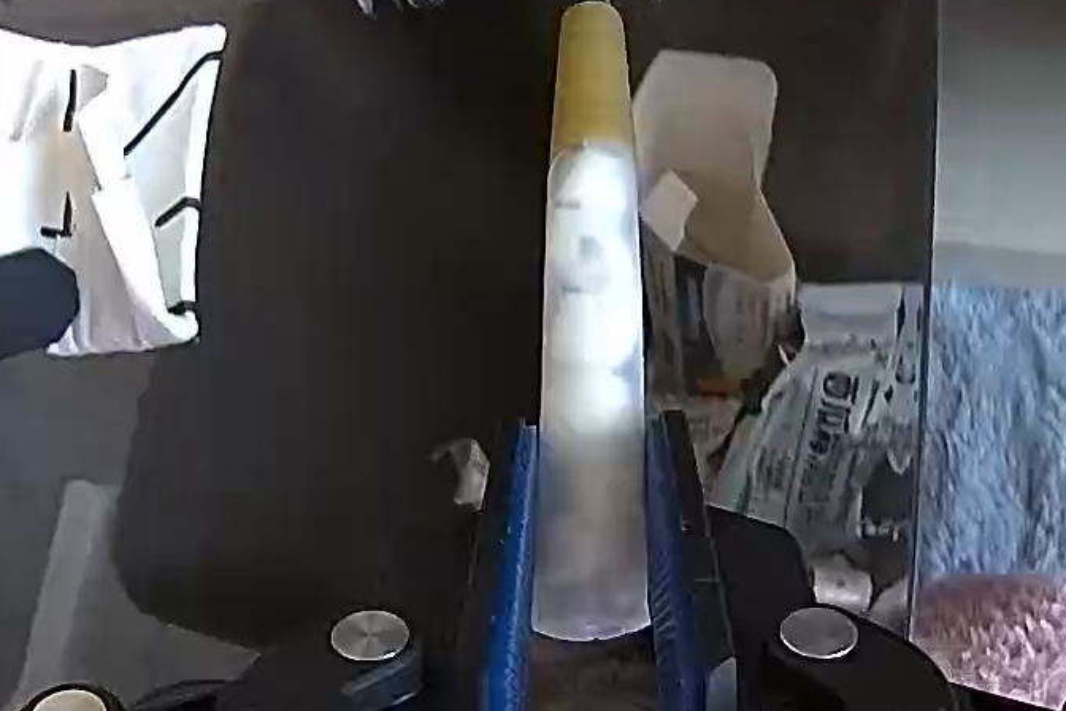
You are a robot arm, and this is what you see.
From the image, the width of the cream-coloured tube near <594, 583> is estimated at 1.4 centimetres.
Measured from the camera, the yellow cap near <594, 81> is 15.7 centimetres away.
